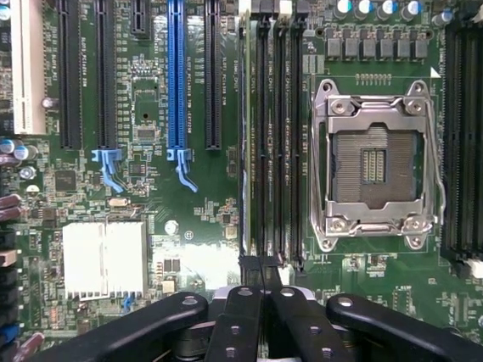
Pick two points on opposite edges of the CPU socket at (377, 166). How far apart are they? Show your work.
Real span ≈ 8.3 cm
Opposite edges: (377, 96), (377, 236)
Apparent span = 236 − 96 = 140 px
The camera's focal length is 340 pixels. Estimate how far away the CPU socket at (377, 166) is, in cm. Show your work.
Depth = focal length × real span / apparent span = 340 × 8.3 / 140 = 20.2 cm
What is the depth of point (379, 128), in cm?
19.7
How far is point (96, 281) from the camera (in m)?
0.189
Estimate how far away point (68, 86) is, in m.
0.186
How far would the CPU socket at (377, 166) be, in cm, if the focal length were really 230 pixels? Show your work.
Depth = focal length × real span / apparent span = 230 × 8.3 / 140 = 13.6 cm
